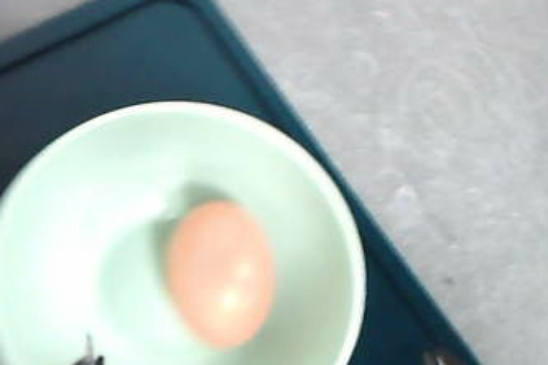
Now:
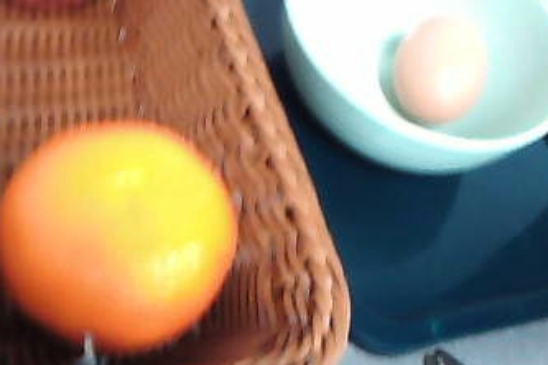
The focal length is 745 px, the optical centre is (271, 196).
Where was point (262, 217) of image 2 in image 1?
out of view
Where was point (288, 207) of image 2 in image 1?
out of view
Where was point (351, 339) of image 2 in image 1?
out of view
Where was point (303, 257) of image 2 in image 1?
out of view
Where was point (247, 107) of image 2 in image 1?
out of view
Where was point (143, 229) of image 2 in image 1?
out of view
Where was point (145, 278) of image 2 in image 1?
out of view
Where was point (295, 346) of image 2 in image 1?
out of view
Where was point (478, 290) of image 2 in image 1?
out of view
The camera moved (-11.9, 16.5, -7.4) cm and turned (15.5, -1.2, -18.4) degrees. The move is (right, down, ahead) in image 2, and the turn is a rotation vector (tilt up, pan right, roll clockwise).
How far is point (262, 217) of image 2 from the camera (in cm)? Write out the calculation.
Same point in image 1: out of view, so can't triangulate
Depth by eye ≈ 26.4 cm
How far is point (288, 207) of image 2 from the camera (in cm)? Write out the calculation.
Same point in image 1: out of view, so can't triangulate
Depth by eye ≈ 25.8 cm
